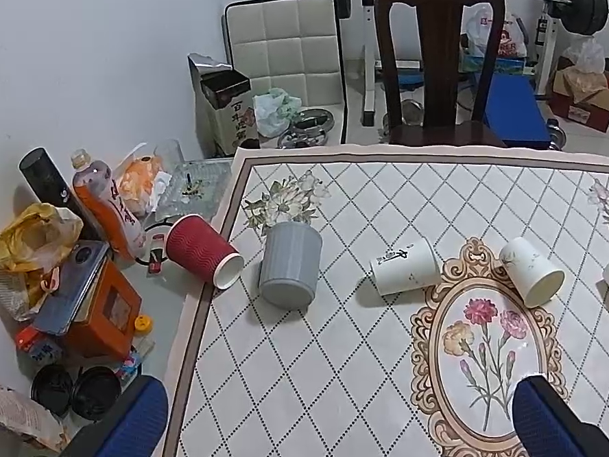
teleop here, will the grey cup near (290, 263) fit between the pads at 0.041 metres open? No
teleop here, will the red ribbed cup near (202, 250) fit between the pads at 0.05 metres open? No
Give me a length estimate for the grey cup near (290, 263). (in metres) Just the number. 0.125
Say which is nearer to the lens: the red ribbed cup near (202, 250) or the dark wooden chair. red ribbed cup
